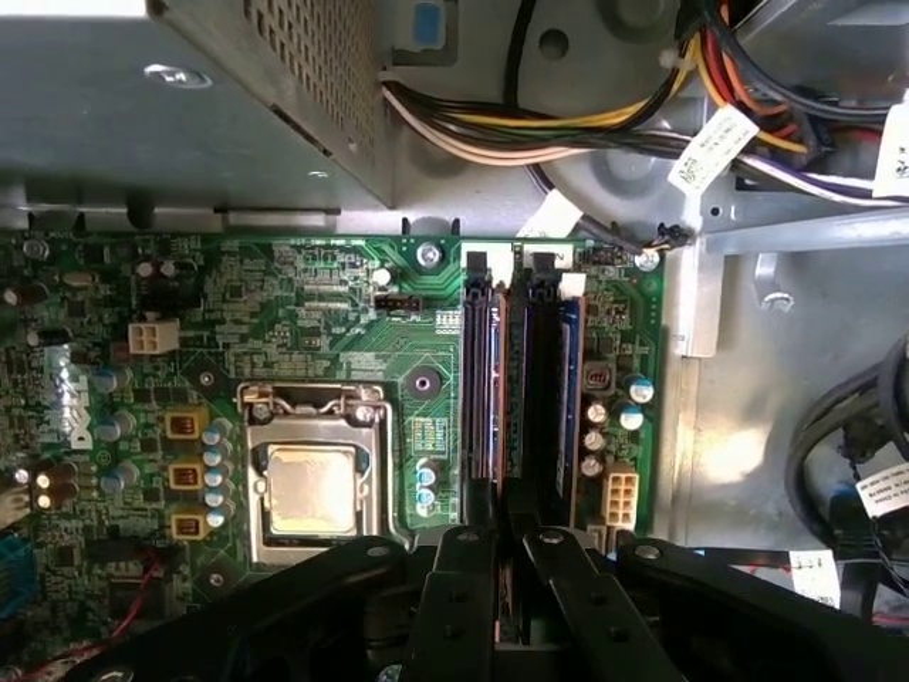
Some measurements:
grip width for the square metal processor socket @ 310,476: 30 mm.
depth at the green circuit board @ 301,311: 190 mm.
Euclidean the green circuit board @ 301,311–the green motherboard @ 237,404: 39 mm.
